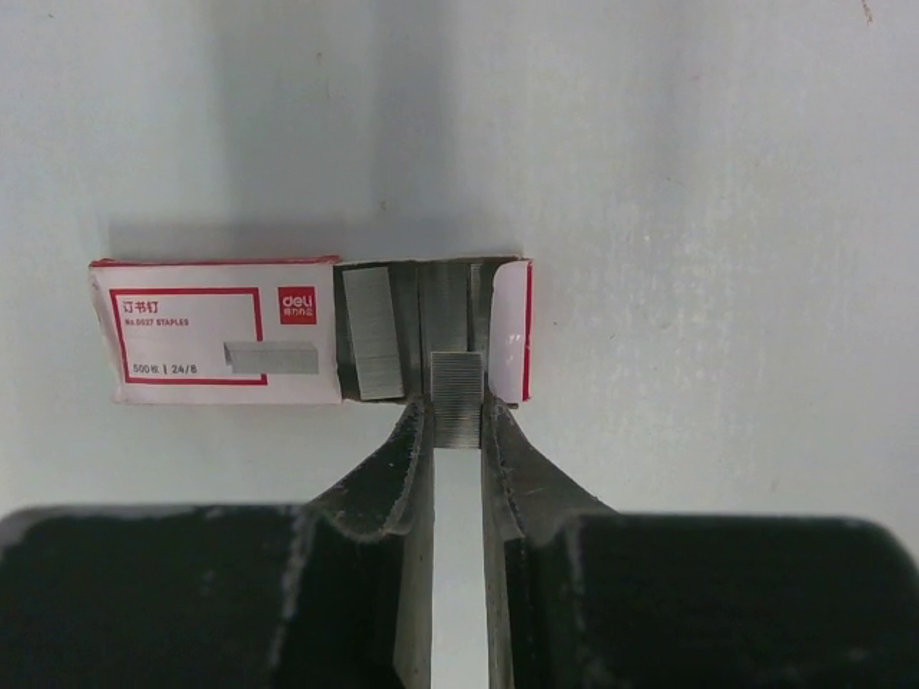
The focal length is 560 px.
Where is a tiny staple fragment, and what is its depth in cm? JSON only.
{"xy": [457, 376], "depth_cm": 13.9}
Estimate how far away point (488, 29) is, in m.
0.139
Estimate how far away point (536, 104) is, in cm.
14.2
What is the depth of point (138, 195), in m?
0.156
